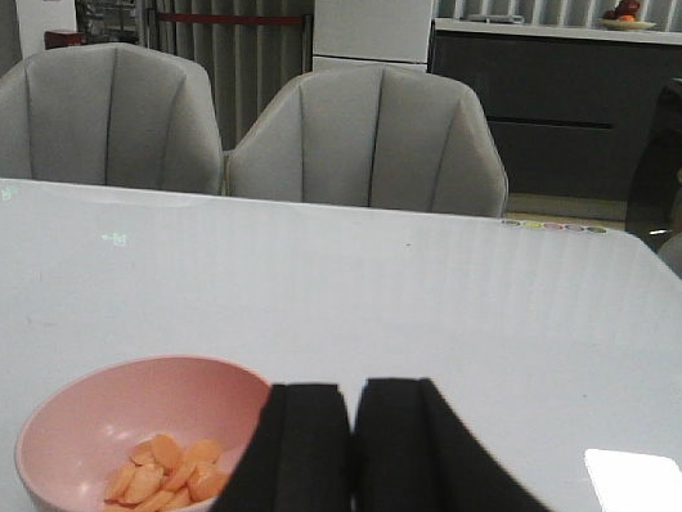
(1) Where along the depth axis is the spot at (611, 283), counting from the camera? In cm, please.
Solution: Depth: 68.2 centimetres.
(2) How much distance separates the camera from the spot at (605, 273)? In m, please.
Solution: 0.707 metres.
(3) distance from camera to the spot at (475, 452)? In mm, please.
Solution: The depth is 88 millimetres.
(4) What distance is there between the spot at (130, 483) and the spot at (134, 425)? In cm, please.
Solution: They're about 4.0 centimetres apart.
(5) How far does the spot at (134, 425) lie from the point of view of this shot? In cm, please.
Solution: The depth is 38.5 centimetres.
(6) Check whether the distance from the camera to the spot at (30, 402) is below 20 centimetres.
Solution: No.
